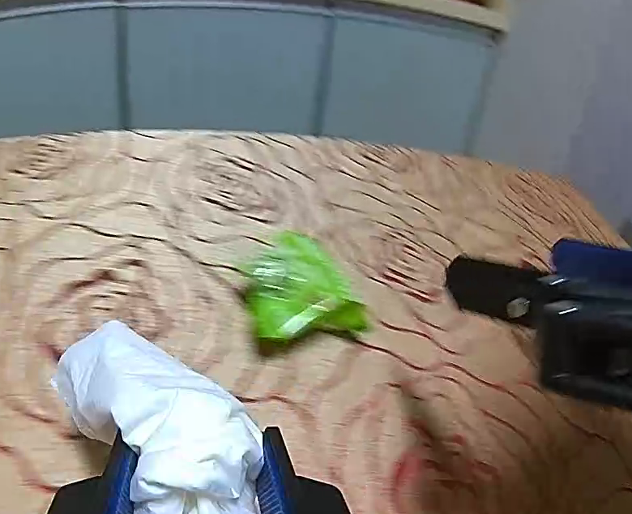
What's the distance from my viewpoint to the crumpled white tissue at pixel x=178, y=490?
3.5 inches.

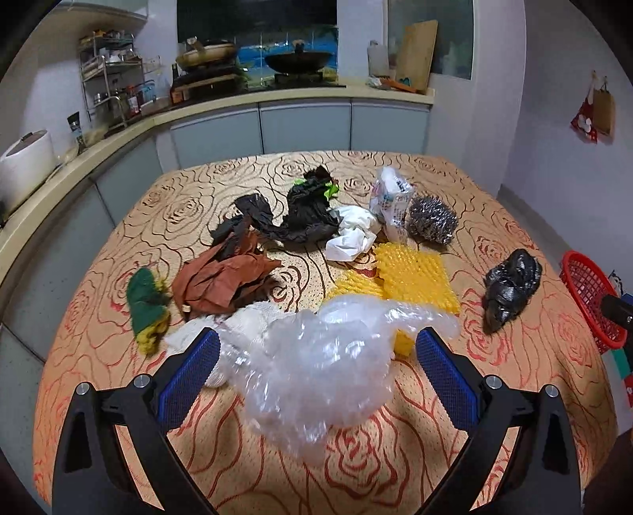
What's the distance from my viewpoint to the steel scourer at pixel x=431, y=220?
9.0 inches.

